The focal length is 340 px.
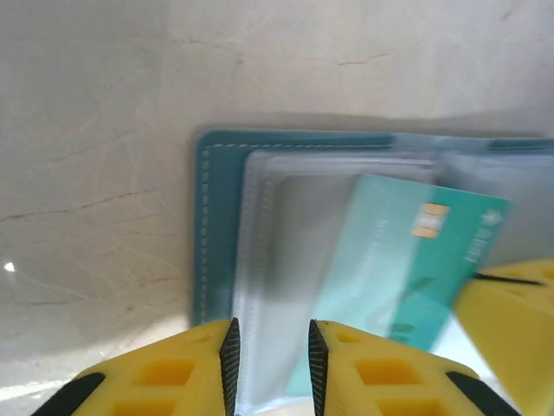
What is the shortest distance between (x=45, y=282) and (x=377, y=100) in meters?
0.098

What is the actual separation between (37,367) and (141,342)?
0.98 inches

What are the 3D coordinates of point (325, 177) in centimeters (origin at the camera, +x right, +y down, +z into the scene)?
(1.5, -0.9, 9.2)

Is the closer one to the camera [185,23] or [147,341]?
[185,23]

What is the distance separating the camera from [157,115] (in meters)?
0.074

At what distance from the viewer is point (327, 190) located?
9.3 cm

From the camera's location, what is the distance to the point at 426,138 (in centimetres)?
11.0

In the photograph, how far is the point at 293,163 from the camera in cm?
8.9

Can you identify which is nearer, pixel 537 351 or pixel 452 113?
pixel 537 351

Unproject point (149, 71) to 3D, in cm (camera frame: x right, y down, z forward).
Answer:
(-2.6, -2.9, 7.0)

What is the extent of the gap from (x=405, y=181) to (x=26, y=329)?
0.104 metres

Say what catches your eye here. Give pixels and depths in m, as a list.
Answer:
- card holder [212,225]: 0.090 m

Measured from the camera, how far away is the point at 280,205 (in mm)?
92

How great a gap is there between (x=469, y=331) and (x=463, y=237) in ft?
0.109

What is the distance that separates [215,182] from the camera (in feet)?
0.281

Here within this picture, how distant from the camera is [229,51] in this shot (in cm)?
7.5

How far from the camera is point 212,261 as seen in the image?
3.72 inches
